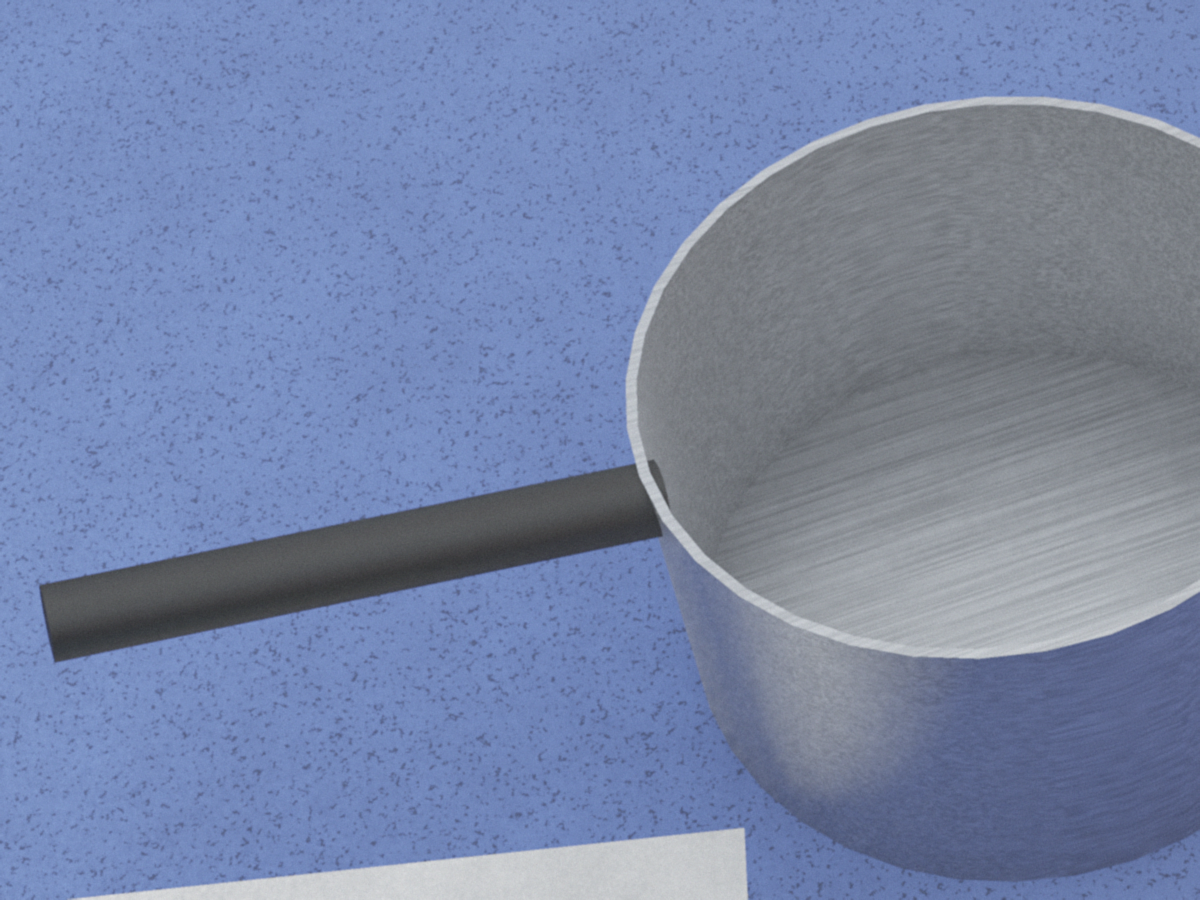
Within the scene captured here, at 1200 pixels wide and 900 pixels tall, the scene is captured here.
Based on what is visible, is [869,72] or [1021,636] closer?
[1021,636]

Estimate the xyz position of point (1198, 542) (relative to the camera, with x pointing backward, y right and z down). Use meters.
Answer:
(-1.164, 0.179, 0.028)

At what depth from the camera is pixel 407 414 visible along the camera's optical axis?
1.252m

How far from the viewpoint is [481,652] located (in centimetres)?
118.8

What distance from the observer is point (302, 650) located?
120.0cm

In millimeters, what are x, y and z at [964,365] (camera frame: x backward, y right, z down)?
(-1221, 114, -26)

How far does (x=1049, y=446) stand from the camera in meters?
1.196

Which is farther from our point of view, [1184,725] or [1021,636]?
[1021,636]

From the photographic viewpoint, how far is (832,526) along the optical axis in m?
1.191

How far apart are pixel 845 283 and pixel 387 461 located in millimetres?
163

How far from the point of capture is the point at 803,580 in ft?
3.870

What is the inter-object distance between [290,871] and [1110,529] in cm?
26.6

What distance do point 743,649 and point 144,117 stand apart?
1.274ft

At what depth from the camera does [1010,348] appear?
47.98 inches

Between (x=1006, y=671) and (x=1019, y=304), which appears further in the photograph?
(x=1019, y=304)

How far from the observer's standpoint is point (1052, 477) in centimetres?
118.8

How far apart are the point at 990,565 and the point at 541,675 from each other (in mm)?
139
